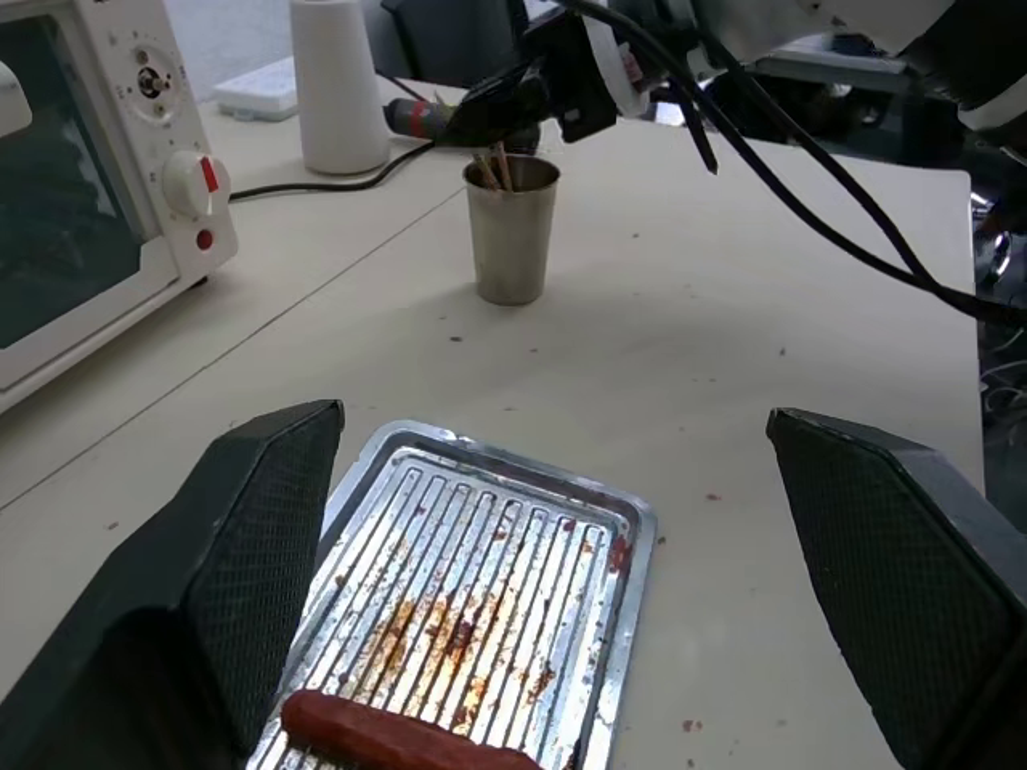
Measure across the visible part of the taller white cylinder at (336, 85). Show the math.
True size: about 6.7 cm
Opposite edges: (298, 89), (376, 81)
Apparent size = sqrt((376 - 298)^2 + (89 - 81)^2) = 78 px
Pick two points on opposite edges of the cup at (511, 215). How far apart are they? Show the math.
True size: about 9.5 cm
Opposite edges: (511, 156), (511, 305)
Apparent size = 305 - 156 = 149 px
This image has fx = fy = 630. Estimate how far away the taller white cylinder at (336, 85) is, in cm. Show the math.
Distance from the camera = focal length * true size / apparent size = 630 * 6.7 / 78 = 54.1 cm
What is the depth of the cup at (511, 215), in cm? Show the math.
Distance from the camera = focal length * true size / apparent size = 630 * 9.5 / 149 = 40.2 cm
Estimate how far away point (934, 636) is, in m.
0.064
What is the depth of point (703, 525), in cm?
29.1
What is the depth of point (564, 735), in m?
0.218
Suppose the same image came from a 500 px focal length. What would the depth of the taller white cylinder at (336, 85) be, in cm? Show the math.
Distance from the camera = focal length * true size / apparent size = 500 * 6.7 / 78 = 42.9 cm
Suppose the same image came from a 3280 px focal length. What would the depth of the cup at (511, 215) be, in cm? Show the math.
Distance from the camera = focal length * true size / apparent size = 3280 * 9.5 / 149 = 209.1 cm
